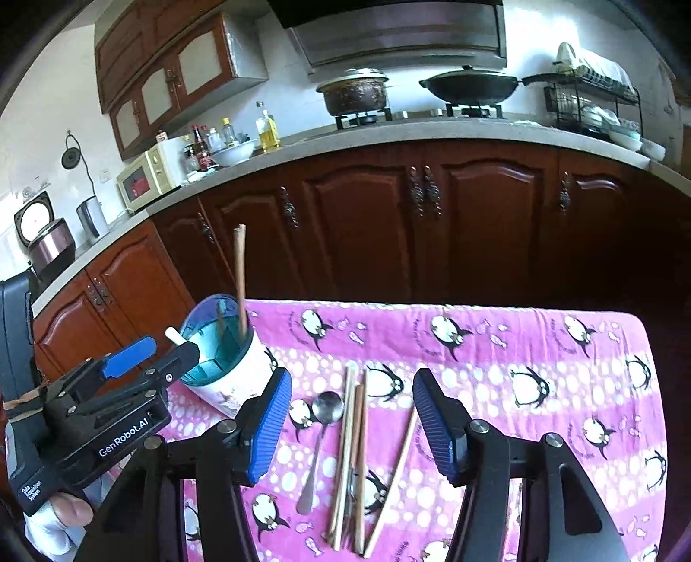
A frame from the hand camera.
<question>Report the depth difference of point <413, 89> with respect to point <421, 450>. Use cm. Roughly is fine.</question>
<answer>Around 58 centimetres</answer>
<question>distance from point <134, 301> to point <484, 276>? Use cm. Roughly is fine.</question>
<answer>Around 141 centimetres</answer>
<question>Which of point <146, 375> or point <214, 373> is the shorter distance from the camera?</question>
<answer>Point <146, 375></answer>
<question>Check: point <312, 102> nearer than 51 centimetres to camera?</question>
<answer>Nope</answer>
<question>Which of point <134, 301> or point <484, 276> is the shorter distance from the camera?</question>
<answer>Point <484, 276></answer>
